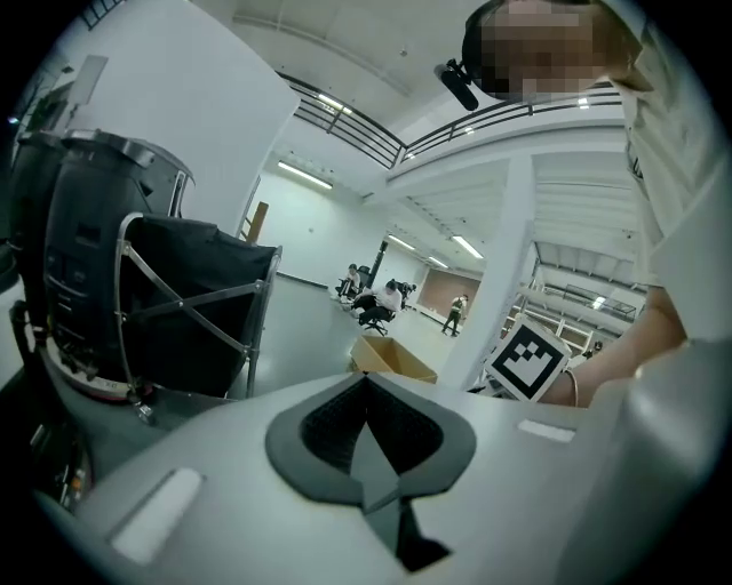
**Question:** Say the depth of point (x=291, y=338).
a: 1.53 m
b: 2.34 m
c: 1.00 m
**Answer:** a

**Question:** Give the depth of point (x=389, y=329) relative to the camera.
a: 1.79 m
b: 3.55 m
**Answer:** b

**Question:** For this image, determine the depth of point (x=328, y=222).
a: 3.93 m
b: 7.36 m
**Answer:** a

**Question:** How far is point (x=268, y=139) from me, looking through this camera?
a: 0.94 m
b: 0.63 m
**Answer:** a

**Question:** Estimate the camera's range to point (x=373, y=143).
a: 5.55 m
b: 2.91 m
**Answer:** b

